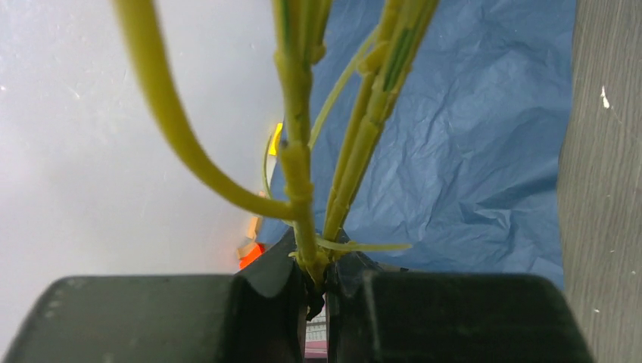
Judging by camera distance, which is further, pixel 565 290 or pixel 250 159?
pixel 250 159

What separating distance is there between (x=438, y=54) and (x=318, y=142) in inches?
10.61

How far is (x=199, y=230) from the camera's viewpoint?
2.165ft

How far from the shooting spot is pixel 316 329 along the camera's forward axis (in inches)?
15.26

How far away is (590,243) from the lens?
33.8cm

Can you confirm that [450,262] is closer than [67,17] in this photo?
Yes

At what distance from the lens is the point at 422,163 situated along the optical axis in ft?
1.604

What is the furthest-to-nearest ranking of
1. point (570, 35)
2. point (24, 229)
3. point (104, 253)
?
point (104, 253) > point (24, 229) > point (570, 35)

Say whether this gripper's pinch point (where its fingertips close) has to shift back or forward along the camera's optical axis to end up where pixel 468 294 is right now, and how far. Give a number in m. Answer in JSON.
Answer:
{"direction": "back", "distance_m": 0.117}

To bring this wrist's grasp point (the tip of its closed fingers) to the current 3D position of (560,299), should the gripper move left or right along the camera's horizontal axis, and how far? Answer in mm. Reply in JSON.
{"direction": "right", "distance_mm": 27}

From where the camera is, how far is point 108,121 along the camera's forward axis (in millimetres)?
534

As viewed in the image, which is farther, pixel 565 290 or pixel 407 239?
pixel 407 239

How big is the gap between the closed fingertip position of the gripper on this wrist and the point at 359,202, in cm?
39.7

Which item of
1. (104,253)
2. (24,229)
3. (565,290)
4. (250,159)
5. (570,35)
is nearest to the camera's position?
(565,290)

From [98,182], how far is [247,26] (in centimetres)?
42.1

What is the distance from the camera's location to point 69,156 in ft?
1.651

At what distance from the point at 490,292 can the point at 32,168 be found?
62.5cm

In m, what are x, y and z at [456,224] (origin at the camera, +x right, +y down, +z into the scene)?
(0.177, 0.056, 0.429)

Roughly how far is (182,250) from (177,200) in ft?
0.333

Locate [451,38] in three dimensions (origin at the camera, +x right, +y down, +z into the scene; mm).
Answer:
(201, -222, 502)

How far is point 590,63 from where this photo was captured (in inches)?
14.84

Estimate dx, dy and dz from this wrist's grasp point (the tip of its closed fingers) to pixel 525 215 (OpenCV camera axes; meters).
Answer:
(0.239, 0.020, 0.225)

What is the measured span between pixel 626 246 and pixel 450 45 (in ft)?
1.126

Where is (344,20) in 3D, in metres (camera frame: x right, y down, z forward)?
(0.048, -0.343, 0.688)

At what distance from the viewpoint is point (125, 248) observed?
0.569m

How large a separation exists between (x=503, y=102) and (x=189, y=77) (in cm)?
53.3

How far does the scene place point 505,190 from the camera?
1.256ft
